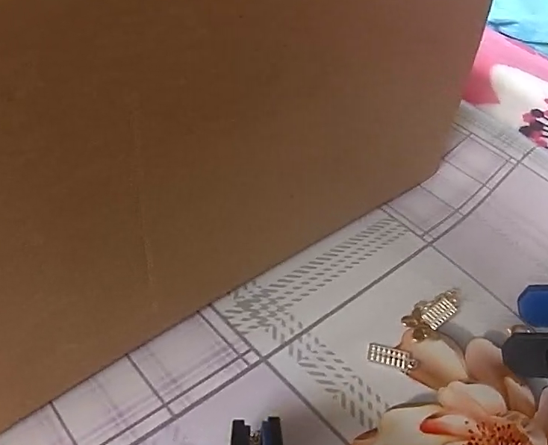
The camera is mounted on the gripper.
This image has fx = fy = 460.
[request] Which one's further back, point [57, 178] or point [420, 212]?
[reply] I think point [420, 212].
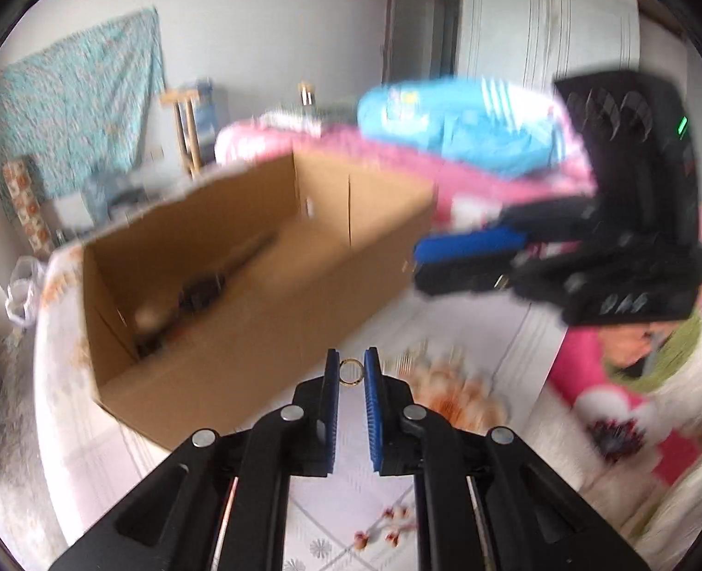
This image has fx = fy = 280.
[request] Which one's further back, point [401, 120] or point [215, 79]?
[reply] I think point [215, 79].
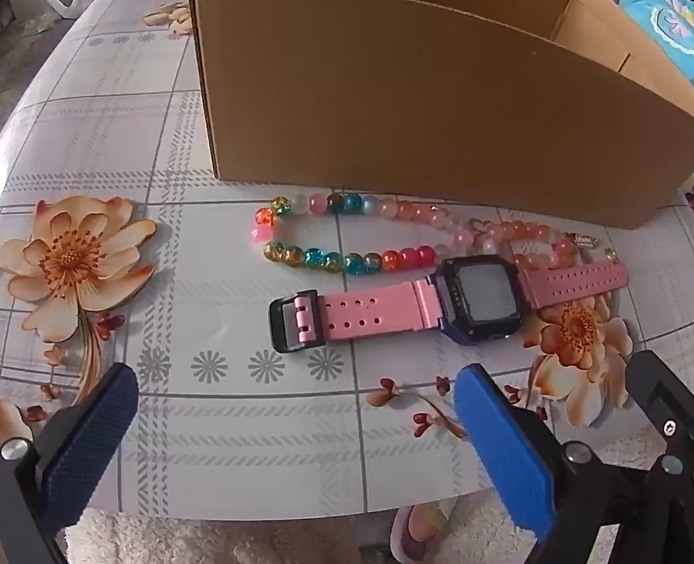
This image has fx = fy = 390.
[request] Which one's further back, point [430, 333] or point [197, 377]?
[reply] I think point [430, 333].
